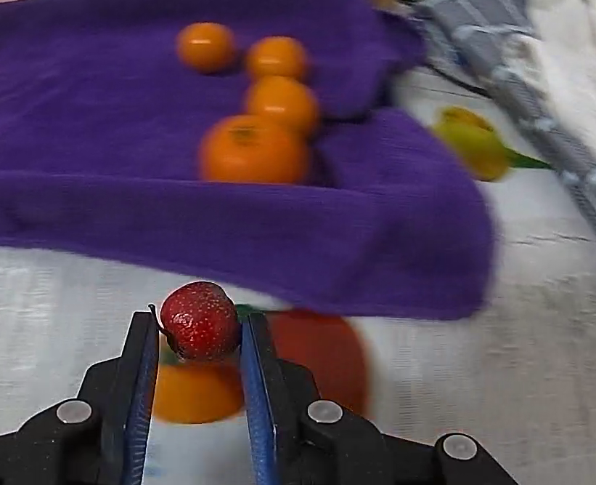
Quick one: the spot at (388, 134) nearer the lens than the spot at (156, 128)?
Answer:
Yes.
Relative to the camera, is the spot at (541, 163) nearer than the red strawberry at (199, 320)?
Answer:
No.
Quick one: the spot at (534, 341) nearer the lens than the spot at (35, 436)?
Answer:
No.
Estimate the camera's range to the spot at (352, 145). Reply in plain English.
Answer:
Looks like 0.210 m.
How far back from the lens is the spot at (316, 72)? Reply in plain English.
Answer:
0.255 m, roughly.
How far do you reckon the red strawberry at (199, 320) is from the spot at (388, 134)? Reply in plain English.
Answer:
approx 0.116 m
